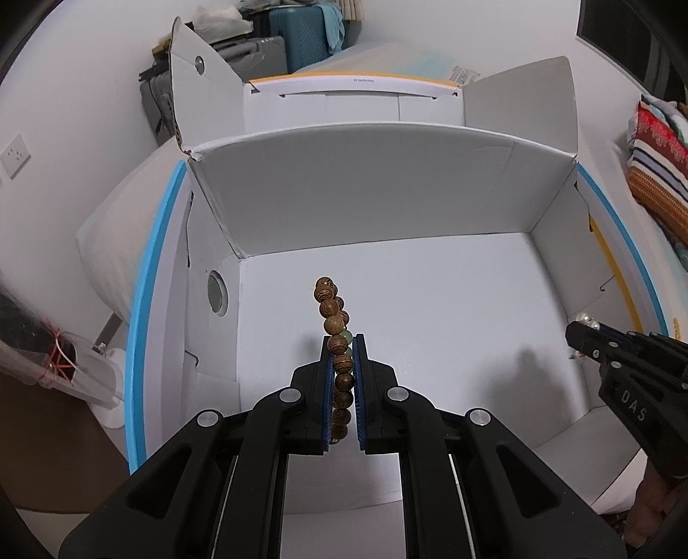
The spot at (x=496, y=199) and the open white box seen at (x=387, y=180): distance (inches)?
About 4.5 in
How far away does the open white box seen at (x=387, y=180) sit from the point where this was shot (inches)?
About 7.2 in
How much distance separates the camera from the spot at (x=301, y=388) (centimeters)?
About 7.9 cm
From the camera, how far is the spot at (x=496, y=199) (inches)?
About 8.3 in
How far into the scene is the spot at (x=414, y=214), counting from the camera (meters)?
About 0.220 m
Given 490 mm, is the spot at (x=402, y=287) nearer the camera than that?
Yes
